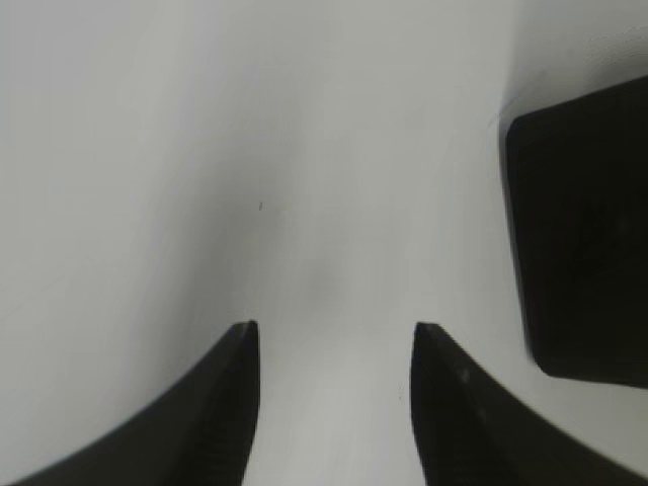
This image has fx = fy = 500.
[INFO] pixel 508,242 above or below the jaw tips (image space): above
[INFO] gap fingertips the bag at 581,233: 0.171 m
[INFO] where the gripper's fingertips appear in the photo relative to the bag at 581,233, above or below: below
